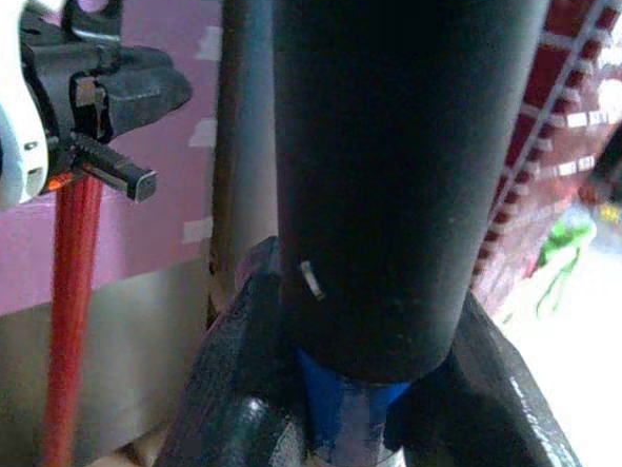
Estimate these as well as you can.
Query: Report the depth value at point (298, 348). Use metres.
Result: Approximately 0.063 m
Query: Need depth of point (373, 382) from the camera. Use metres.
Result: Approximately 0.059 m
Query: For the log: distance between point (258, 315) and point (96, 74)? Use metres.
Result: Approximately 0.150 m
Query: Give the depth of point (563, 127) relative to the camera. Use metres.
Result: Approximately 0.297 m
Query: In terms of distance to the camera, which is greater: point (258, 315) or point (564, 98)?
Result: Point (564, 98)
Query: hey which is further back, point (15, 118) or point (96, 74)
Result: Point (96, 74)
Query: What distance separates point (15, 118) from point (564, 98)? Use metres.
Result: Approximately 0.309 m
